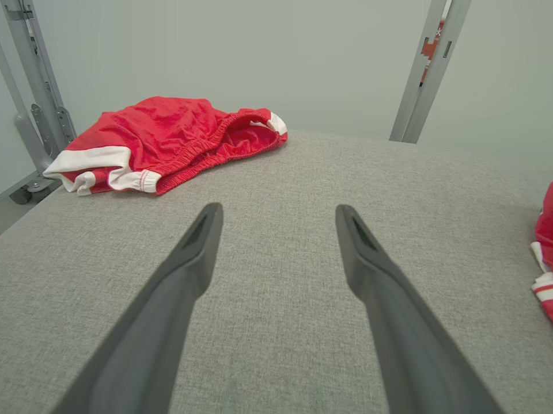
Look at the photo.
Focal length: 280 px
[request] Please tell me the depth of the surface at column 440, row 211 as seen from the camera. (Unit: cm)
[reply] It's about 29.2 cm away.
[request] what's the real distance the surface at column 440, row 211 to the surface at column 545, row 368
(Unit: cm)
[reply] Best guess: 15.1 cm.
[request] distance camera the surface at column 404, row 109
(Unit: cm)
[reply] Somewhere near 70.9 cm.
